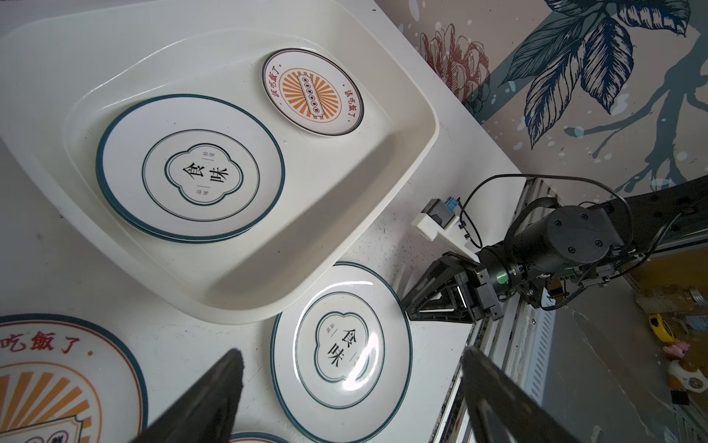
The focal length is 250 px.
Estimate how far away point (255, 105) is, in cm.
38.0
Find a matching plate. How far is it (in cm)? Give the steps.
Position in the image: (340, 340)
Edge pixels: (285, 413), (400, 308)
Span in the image = √((400 - 285)² + (413 - 308)²) = 156 px
Real span ≈ 17.6 cm
Distance from the camera = focal length · real span / span in the image = 250 · 17.6 / 156 = 28.2 cm
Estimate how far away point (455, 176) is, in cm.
54.6
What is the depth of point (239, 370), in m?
0.09
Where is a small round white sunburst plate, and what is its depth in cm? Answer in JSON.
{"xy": [311, 89], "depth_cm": 44.3}
